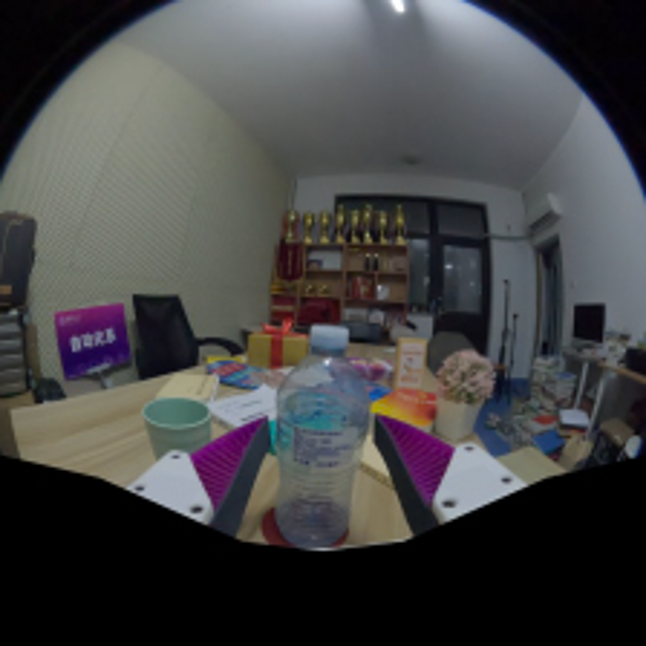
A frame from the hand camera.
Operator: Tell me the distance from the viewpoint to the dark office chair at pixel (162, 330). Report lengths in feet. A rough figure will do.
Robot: The camera is 5 ft from the dark office chair at pixel (162, 330).
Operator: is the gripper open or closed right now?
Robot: it's open, with its two fingers apart on either side of the plastic bottle.
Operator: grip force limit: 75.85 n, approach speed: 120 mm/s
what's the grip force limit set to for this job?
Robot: the grip force limit is 75.85 n.
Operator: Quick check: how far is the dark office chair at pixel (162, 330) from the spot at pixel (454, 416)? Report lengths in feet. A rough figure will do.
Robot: approx 5 ft
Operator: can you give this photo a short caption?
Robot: a gripper reaches around a clear plastic bottle on a cluttered office table, with a shelf of gold trophies in the background.
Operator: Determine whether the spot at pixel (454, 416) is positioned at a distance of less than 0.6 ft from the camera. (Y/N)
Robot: N.
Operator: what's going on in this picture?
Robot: a gripper with purple-lined fingers is positioned around a clear bottle on a wooden table that also holds a green cup, papers, a gift box and a potted pink plant, in an office with trophies at the back.
